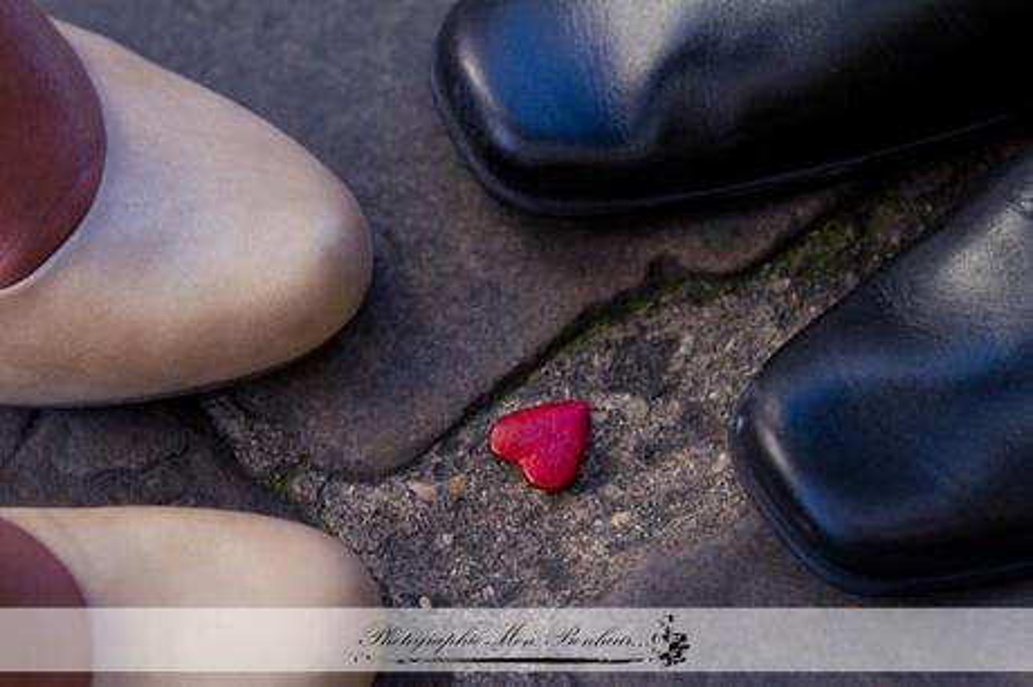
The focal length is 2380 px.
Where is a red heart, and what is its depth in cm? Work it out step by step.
Location: (542, 443)
Edges: (490, 447), (584, 436)
Span in the image = sqrt((584 - 490)^2 + (447 - 436)^2) = 95 px
Physical span: about 2.1 cm
Depth = focal length * physical span / span in the image = 2380 * 2.1 / 95 = 52.6 cm
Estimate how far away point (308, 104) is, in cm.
57.4
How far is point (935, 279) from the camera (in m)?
0.50
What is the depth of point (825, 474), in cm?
48.6
